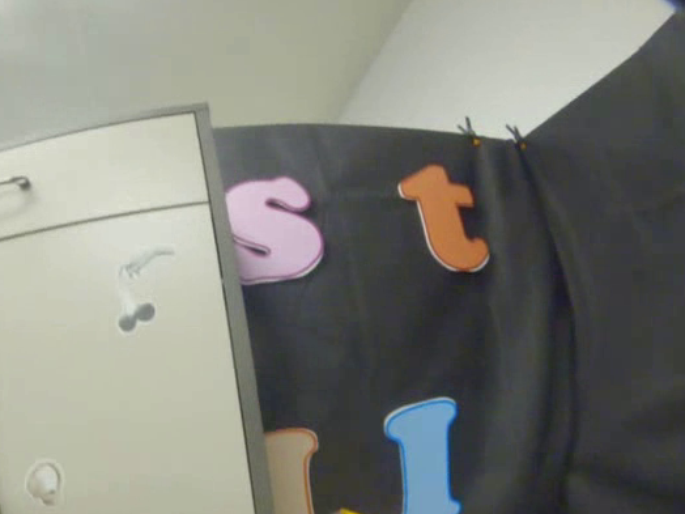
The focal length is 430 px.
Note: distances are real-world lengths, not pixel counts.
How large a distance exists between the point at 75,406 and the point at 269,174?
677 mm

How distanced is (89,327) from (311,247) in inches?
19.67

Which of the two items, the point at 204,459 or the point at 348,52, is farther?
the point at 348,52

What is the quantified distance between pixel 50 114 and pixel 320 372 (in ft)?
7.37

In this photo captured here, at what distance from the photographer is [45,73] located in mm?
1552

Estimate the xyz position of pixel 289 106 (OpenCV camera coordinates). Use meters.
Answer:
(-0.275, -1.141, 2.627)

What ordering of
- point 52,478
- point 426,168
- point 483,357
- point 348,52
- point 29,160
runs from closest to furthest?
point 52,478 → point 29,160 → point 483,357 → point 426,168 → point 348,52

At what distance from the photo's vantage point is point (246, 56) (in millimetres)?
2097

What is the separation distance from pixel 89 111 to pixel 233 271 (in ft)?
7.54

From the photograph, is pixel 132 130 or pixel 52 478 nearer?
pixel 52 478

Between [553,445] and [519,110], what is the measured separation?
3.604 feet

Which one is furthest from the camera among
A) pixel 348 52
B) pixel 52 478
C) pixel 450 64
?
pixel 348 52

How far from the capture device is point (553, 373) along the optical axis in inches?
30.45

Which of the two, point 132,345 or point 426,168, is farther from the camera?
point 426,168

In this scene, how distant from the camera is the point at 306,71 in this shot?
234.5cm

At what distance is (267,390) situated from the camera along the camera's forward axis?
656mm

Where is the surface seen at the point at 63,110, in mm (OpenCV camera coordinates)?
(-1441, -1052, 1870)

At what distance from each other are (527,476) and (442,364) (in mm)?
329

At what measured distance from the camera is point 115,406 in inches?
11.91

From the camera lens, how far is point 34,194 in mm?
379

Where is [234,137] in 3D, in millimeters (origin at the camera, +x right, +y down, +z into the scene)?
(-228, -321, 922)

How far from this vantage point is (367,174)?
0.92 m

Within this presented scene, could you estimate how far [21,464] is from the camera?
249 millimetres
